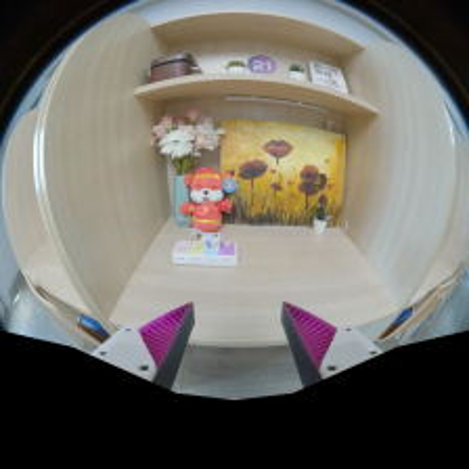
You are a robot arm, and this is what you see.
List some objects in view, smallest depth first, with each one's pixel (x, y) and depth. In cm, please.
- white box: [183, 254]; 49.3 cm
- flower bouquet: [183, 139]; 51.3 cm
- red plush toy: [206, 185]; 59.2 cm
- blue vase: [181, 191]; 61.9 cm
- yellow poppy painting: [281, 170]; 63.5 cm
- small potted plant: [321, 218]; 65.4 cm

